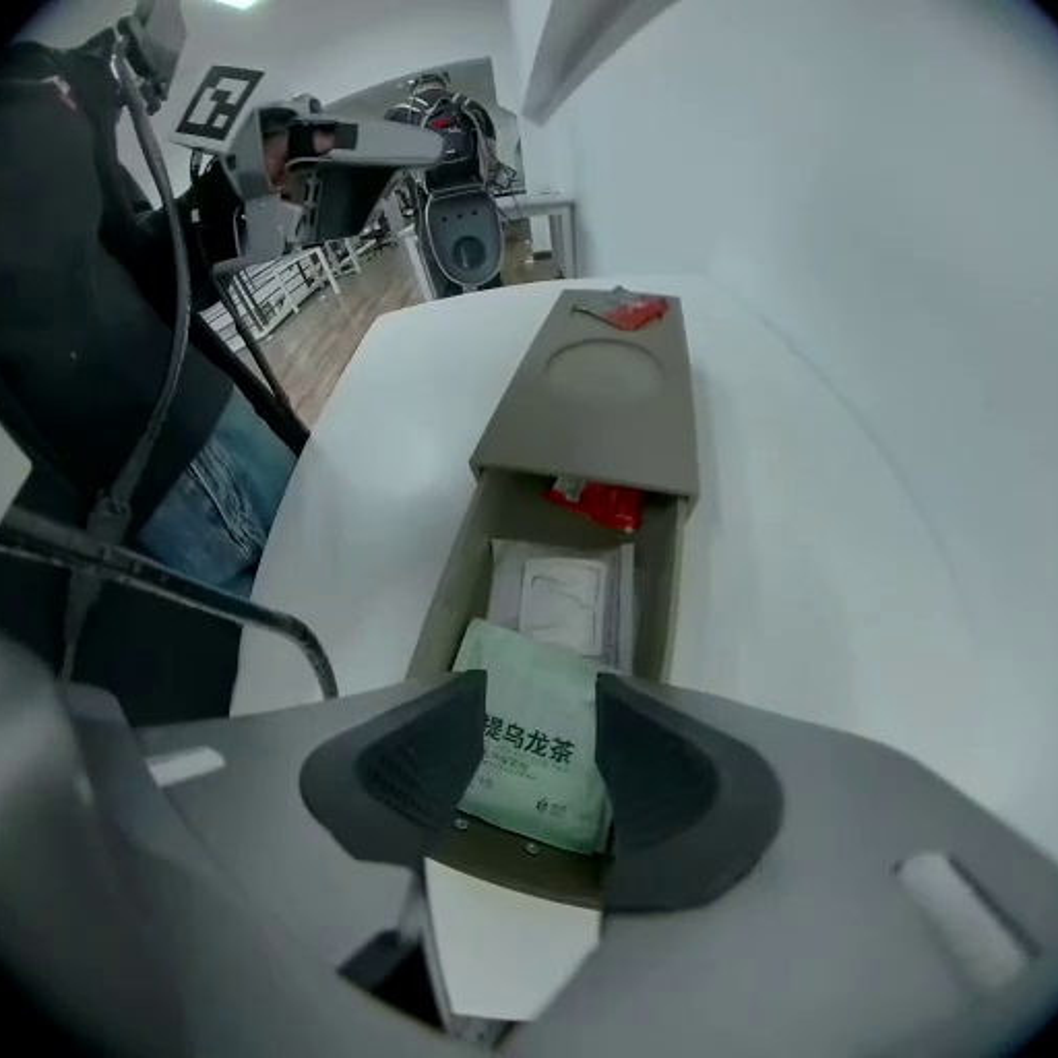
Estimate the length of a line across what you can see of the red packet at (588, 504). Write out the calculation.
True size ≈ 6.5 cm
Opposite edges: (546, 498), (642, 512)
Size in the image = √((642 - 546)² + (512 - 498)²) = 97 px
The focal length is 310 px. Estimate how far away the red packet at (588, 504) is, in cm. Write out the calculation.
Distance from the camera = focal length · true size / size in the image = 310 · 6.5 / 97 = 20.8 cm
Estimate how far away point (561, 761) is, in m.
0.132
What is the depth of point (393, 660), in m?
0.182
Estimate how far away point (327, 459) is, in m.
0.288
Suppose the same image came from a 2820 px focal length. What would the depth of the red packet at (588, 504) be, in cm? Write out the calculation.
Distance from the camera = focal length · true size / size in the image = 2820 · 6.5 / 97 = 189.0 cm
